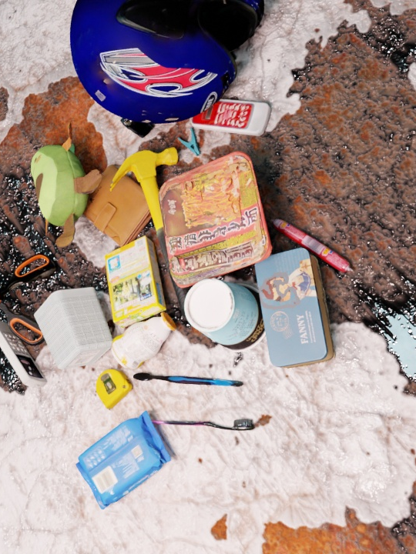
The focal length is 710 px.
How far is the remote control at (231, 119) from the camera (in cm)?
119.0
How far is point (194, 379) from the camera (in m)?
1.124
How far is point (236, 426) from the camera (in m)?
1.099
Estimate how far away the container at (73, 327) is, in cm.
119.6
